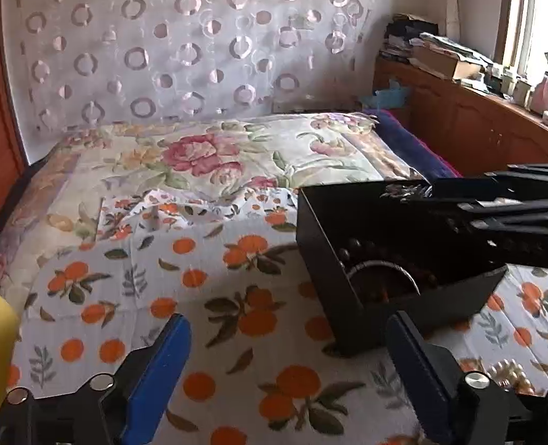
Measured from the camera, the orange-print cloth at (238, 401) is 174 millimeters away.
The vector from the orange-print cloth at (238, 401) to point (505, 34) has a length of 2216 millimeters.
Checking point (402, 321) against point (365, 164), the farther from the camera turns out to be point (365, 164).
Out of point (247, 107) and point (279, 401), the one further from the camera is point (247, 107).
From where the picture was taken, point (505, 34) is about 1313 millimeters away.
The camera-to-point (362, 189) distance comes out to 274 millimeters.
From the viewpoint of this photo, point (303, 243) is 266 millimeters away.
